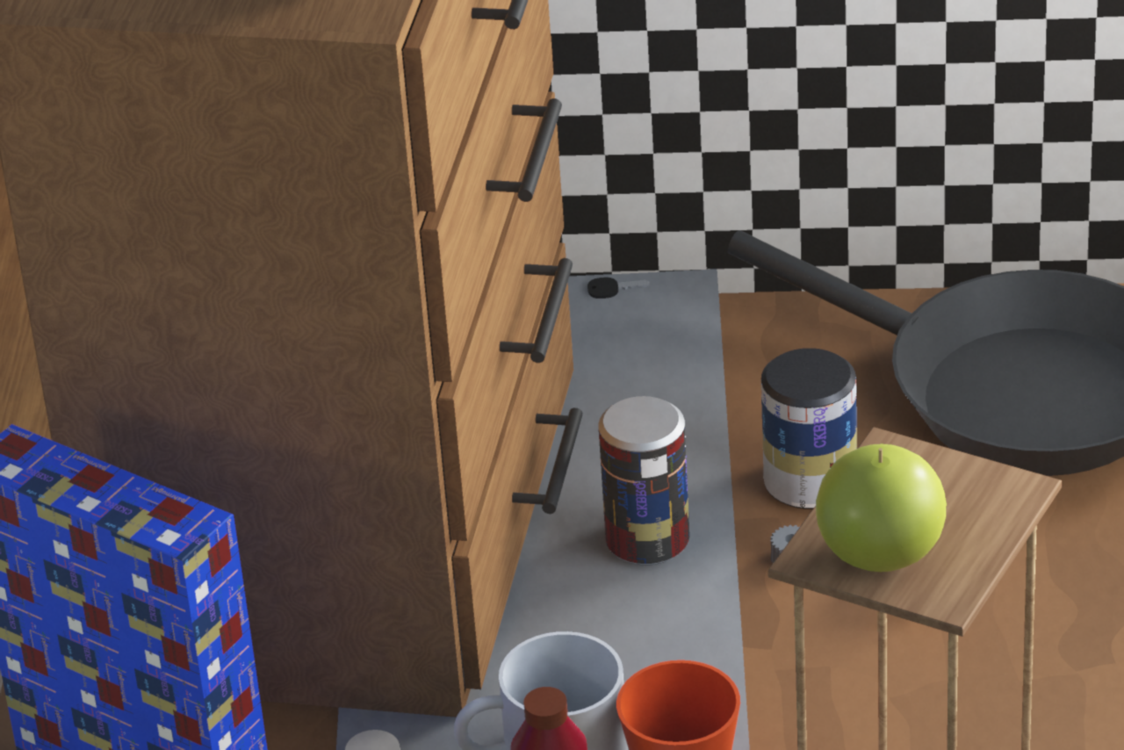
Relative to the camera, the can @ x=644, y=480 sits at a depth of two hundred eighty-three centimetres.
The depth of the point at x=245, y=83 is two hundred forty-three centimetres.
Weighing the pan @ x=997, y=359 against the point at x=33, y=263 for camera distance, the nearer is the point at x=33, y=263.
distance from the mug @ x=562, y=669 to the pan @ x=997, y=359 is roughly fifty-four centimetres
The camera is separated from the point at x=156, y=34 by two hundred forty-two centimetres.
